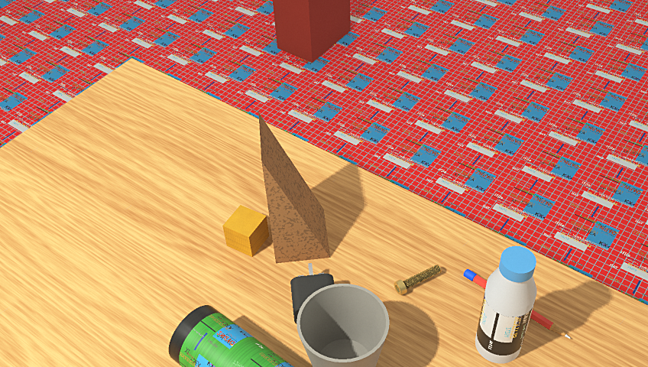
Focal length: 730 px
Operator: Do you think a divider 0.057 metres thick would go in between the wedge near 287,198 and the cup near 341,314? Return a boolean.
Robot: true
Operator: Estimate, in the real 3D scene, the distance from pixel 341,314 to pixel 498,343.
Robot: approximately 0.152 metres
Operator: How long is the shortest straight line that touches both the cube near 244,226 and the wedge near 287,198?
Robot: approximately 0.005 metres
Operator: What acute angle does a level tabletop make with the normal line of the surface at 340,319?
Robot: approximately 10°
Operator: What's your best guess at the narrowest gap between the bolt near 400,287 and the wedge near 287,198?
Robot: approximately 0.080 metres
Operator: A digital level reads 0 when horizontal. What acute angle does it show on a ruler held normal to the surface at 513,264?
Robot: approximately 90°
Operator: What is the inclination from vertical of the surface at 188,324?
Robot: approximately 78°
